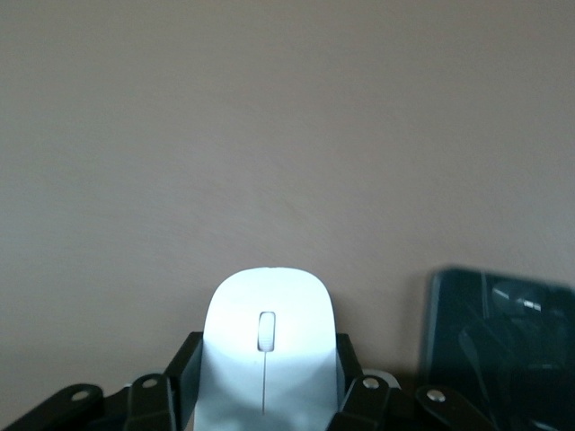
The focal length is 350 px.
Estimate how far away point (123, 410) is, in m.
0.10
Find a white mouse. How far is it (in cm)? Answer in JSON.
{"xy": [268, 376], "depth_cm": 13.6}
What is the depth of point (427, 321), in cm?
17.9
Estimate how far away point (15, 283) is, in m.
0.21
